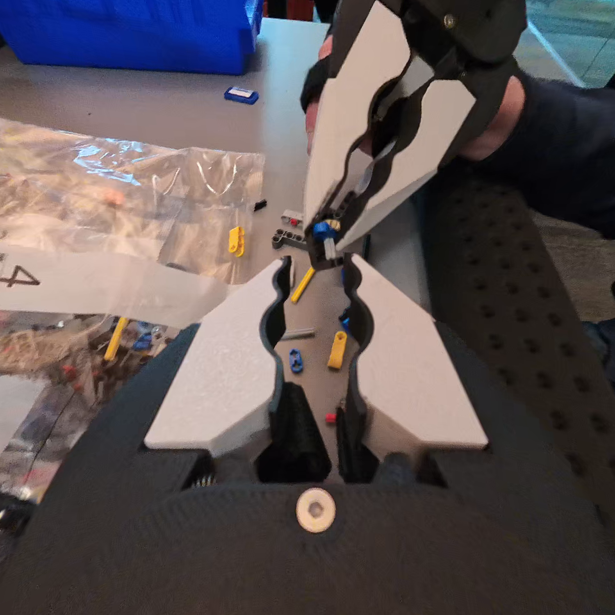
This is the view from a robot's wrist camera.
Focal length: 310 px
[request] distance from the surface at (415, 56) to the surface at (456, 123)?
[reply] 1.7 in
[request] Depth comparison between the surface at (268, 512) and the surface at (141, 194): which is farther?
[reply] The surface at (141, 194)
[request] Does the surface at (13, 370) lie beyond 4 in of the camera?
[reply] Yes
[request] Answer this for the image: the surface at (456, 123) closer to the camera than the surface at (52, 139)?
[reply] Yes
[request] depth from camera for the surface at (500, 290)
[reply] 8.2 in
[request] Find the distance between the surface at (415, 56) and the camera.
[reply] 6.0 in
